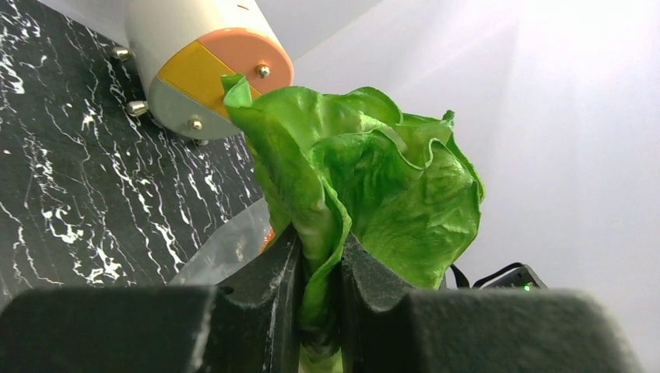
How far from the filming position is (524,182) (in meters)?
0.708

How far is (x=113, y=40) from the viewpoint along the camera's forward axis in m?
0.602

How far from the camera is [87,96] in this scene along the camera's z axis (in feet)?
1.539

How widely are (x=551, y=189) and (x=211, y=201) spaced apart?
0.680 metres

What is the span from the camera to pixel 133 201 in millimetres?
442

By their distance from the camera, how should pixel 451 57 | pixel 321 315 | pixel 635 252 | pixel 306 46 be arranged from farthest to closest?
pixel 306 46
pixel 451 57
pixel 635 252
pixel 321 315

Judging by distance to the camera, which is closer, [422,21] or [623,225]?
[623,225]

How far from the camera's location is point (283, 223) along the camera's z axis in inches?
5.05

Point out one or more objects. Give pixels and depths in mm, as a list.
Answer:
- lettuce (366, 179): 128 mm

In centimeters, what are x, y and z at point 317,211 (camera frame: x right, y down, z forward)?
(-0.2, 0.7, 10.5)

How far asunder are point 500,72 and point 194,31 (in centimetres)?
64.1

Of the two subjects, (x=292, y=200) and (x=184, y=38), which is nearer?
(x=292, y=200)

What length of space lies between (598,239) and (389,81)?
559mm

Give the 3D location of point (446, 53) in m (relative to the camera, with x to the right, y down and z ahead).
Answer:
(0.290, -0.324, 0.792)

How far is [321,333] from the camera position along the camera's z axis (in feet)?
0.343

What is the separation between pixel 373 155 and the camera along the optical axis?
126 millimetres

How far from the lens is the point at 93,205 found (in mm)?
384

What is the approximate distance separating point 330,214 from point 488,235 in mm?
717
